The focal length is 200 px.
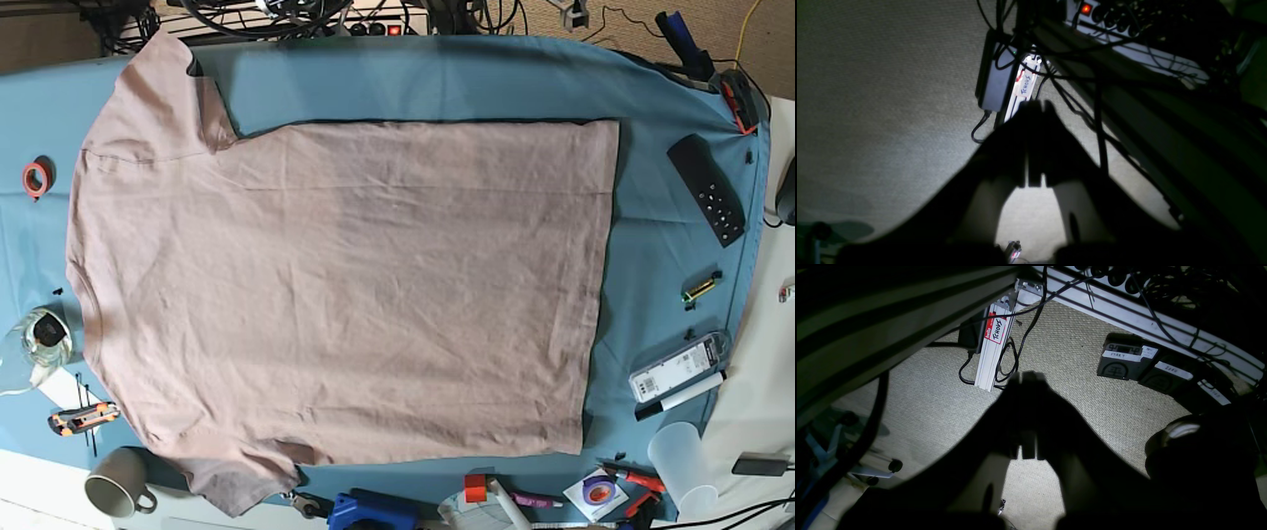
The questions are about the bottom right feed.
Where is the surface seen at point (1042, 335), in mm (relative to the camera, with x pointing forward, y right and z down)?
(604, 32, -190)

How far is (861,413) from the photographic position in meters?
1.080

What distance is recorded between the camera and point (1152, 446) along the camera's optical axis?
73.5cm

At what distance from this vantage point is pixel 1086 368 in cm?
64.1

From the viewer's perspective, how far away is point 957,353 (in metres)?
0.716

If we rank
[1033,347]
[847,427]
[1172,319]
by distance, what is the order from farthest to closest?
[847,427] > [1033,347] > [1172,319]

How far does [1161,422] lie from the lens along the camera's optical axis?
0.708m

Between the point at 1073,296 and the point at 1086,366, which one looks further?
the point at 1086,366

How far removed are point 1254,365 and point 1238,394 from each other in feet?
0.316

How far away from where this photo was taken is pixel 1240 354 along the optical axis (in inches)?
18.01

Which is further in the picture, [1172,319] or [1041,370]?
[1041,370]

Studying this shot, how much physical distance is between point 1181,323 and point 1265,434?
1.209 ft

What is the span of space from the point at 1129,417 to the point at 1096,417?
0.116 metres

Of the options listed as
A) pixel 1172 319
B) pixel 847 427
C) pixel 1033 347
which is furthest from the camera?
pixel 847 427

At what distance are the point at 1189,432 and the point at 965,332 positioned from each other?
759mm

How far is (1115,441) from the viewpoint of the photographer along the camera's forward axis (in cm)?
80.9

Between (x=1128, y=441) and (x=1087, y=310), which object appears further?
(x=1128, y=441)

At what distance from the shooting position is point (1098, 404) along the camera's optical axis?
71.9cm

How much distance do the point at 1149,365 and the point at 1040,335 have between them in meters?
0.317

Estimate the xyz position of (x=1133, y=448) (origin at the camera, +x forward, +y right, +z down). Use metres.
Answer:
(0.813, 0.410, 0.203)

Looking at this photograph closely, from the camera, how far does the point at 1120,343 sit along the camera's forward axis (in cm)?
53.3

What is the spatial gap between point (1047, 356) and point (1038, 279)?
0.796ft

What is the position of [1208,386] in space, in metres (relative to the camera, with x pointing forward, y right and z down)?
(0.530, 0.469, -0.033)
